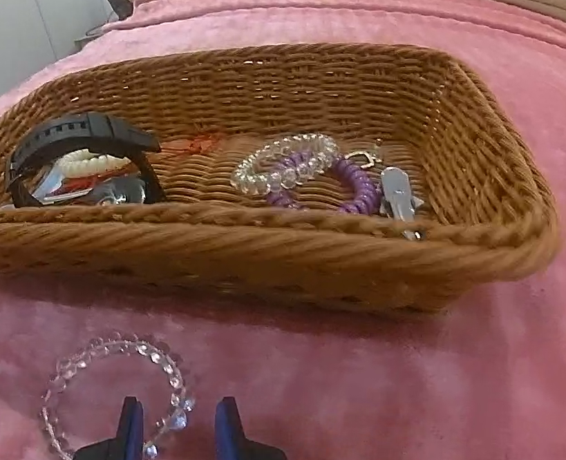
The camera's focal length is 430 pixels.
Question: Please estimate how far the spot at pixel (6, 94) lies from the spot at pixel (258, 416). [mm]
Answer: Roughly 627 millimeters

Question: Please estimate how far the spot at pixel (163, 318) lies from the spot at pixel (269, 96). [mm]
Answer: Roughly 162 millimeters

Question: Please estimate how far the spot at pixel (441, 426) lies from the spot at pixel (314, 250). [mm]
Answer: Roughly 76 millimeters

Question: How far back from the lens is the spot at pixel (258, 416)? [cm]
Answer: Roughly 13.1 centimeters

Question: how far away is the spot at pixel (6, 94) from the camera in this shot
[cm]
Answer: Roughly 52.8 centimeters

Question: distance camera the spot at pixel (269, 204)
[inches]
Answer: Roughly 7.6 inches

